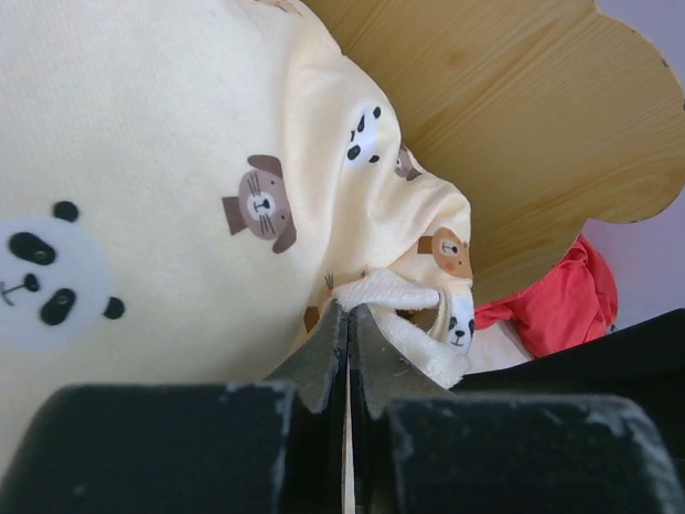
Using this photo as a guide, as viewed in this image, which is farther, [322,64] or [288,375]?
[322,64]

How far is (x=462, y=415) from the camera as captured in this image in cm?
3.2

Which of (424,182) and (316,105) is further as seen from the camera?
(424,182)

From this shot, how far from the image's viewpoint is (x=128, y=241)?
0.10 meters

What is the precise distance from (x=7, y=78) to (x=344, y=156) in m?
0.10

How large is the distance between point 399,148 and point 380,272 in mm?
74

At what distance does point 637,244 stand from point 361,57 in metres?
0.48

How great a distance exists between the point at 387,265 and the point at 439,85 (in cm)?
15.9

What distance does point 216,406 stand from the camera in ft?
0.11

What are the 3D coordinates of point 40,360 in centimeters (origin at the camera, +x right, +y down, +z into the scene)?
(-6.2, 2.1, 8.7)

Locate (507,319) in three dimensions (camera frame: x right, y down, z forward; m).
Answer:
(0.186, 0.070, 0.481)

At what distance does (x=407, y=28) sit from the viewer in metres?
0.27

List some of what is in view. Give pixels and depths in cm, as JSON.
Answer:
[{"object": "wavy headboard", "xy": [518, 111], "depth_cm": 23.9}]

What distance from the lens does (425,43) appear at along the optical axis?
0.26 meters

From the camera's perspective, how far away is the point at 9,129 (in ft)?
0.30

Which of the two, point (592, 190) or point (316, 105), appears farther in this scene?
point (592, 190)

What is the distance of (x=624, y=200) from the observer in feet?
0.72

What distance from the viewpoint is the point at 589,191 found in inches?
9.02
